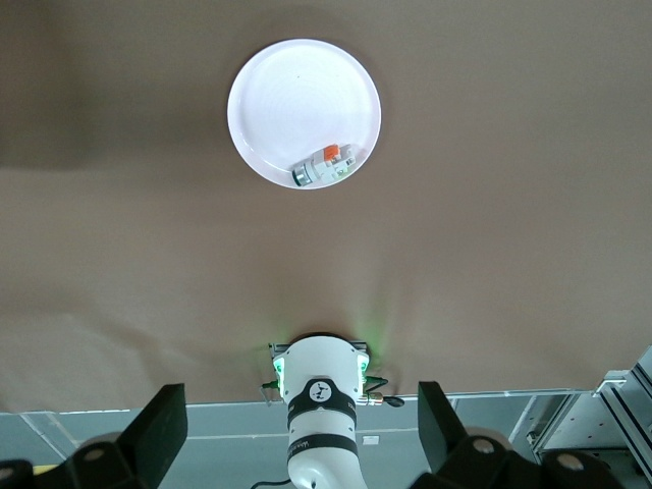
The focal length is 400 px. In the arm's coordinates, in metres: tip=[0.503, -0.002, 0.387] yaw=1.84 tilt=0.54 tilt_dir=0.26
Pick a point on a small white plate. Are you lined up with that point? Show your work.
Small white plate: at (302, 97)
Spot straight below the gripper: (316, 98)
Gap right in the image ~ -0.017 m
Gap up in the image ~ 0.002 m
Image right, in the arm's axes = (cos(yaw), sin(yaw)) = (cos(1.84), sin(1.84)) = (-0.266, 0.964)
Image up, in the arm's axes = (-sin(yaw), cos(yaw)) = (-0.964, -0.266)
Move = gap right * image right + gap up * image up = -0.017 * (-0.266, 0.964) + 0.002 * (-0.964, -0.266) = (0.003, -0.017) m
Goal = tip + move = (0.503, -0.002) + (0.003, -0.017) = (0.506, -0.019) m
Length of the move = sqrt(0.003**2 + (-0.017)**2) = 0.017 m
Lined up (within 0.02 m)? 0.017 < 0.02, so yes
